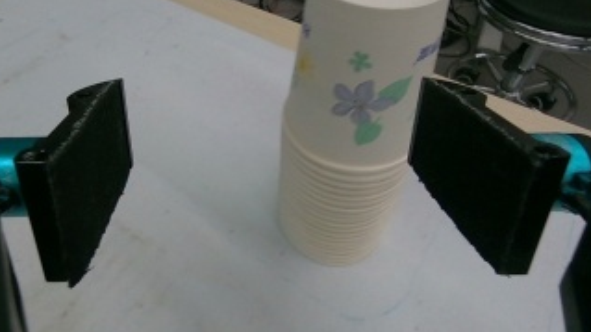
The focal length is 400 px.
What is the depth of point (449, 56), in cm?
147.1
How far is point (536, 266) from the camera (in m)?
0.25
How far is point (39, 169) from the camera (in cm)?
6.8
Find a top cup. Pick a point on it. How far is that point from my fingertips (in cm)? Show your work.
Where the fingertips would meet: pixel (270, 148), depth ≈ 11.2 cm
Top cup: pixel (377, 4), depth ≈ 15.1 cm
Ahead = object depth - fingertip depth = 15.1 - 11.2 = 3.9 cm
Right of the fingertips ≈ 4.3 cm
Down from the fingertips ≈ -5.2 cm
Total distance = sqrt(ahead^2 + right^2 + down^2) = sqrt(3.9^2 + 4.3^2 + (-5.2)^2) = 7.8 cm
